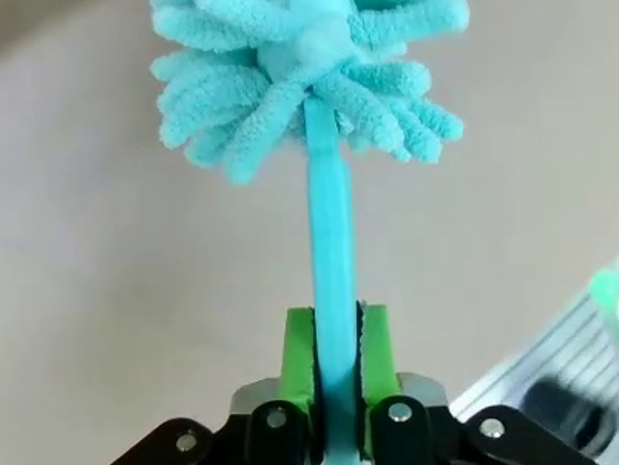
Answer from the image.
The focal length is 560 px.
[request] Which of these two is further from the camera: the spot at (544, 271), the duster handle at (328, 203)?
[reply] the spot at (544, 271)
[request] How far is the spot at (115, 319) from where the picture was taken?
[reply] 33.9 cm
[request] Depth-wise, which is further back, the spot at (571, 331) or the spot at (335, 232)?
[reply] the spot at (571, 331)
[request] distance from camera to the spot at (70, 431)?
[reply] 33.8 cm
